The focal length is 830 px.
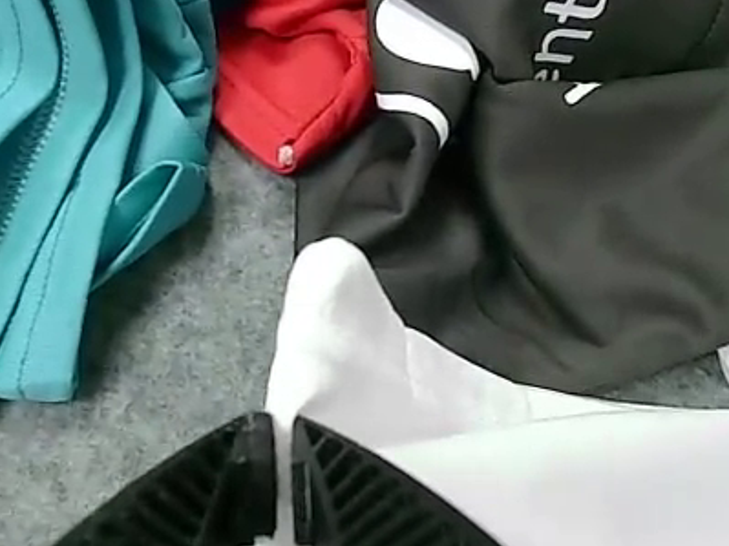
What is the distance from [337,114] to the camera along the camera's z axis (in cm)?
23.7

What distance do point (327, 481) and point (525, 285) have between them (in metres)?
0.142

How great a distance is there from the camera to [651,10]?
23.5 centimetres

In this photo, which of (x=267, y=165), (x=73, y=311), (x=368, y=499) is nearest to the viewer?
(x=368, y=499)

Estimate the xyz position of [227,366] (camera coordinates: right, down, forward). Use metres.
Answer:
(-0.038, 0.026, 0.227)

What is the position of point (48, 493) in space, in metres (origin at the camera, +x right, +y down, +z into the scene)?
(-0.082, 0.057, 0.214)

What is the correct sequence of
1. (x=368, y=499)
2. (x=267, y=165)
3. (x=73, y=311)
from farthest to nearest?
(x=267, y=165) → (x=73, y=311) → (x=368, y=499)

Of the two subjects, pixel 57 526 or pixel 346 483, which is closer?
pixel 346 483

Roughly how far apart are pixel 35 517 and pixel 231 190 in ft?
0.336

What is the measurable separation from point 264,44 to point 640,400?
0.153 metres

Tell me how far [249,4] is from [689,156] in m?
0.141

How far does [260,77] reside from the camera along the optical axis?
25.2 centimetres

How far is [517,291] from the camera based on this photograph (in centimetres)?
24.1

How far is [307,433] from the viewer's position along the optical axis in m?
0.125

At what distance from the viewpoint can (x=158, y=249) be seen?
23.4cm

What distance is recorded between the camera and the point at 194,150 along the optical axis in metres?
0.229

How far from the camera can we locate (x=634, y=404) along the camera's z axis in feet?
0.769

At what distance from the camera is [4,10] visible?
0.207 m

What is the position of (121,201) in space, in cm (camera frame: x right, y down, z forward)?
(-6.5, -1.9, 21.9)

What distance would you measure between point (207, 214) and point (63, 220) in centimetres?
4.0

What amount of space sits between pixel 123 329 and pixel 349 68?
0.100 metres

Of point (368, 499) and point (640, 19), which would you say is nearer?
point (368, 499)
